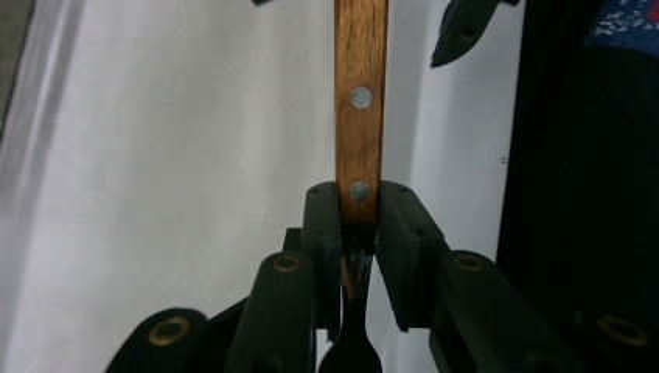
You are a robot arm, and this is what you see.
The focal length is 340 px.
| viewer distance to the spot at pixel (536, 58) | 7.2 inches |
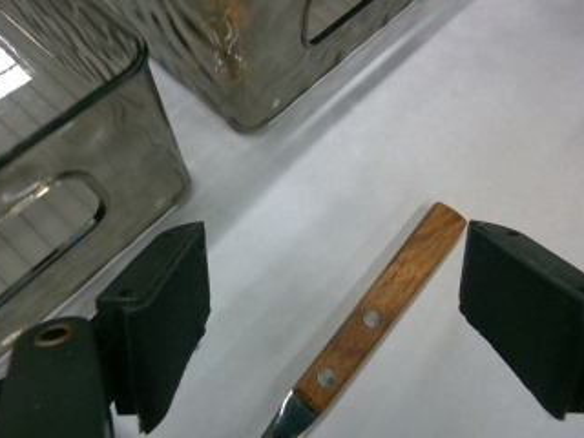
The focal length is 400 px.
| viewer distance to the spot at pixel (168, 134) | 5.3 inches |
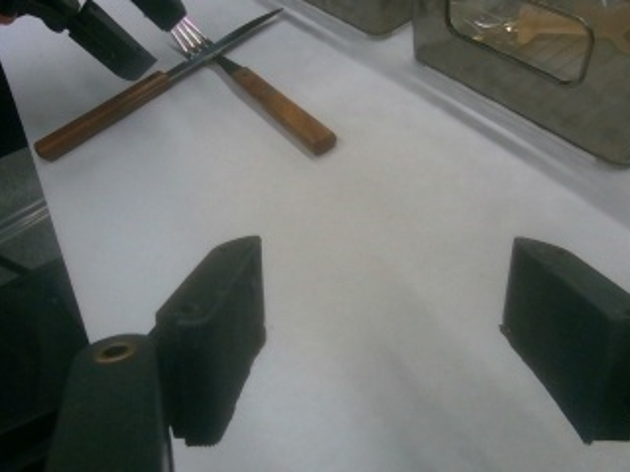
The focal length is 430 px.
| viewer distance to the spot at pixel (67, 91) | 13.2 inches |
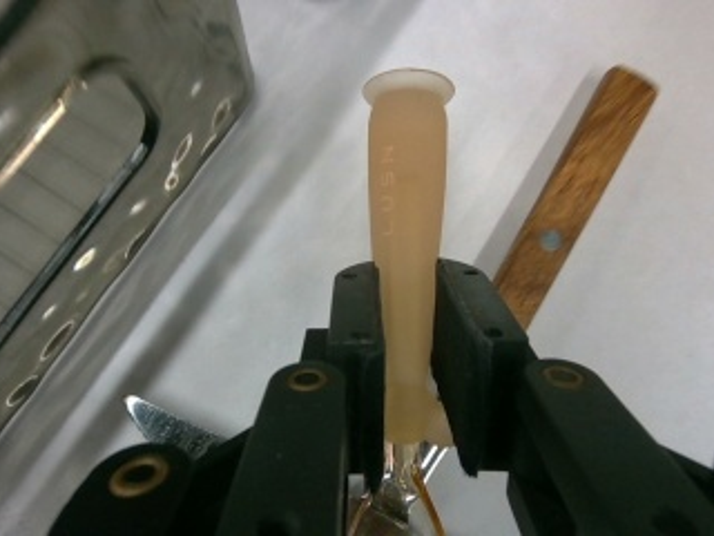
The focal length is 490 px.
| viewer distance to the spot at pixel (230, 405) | 5.0 inches |
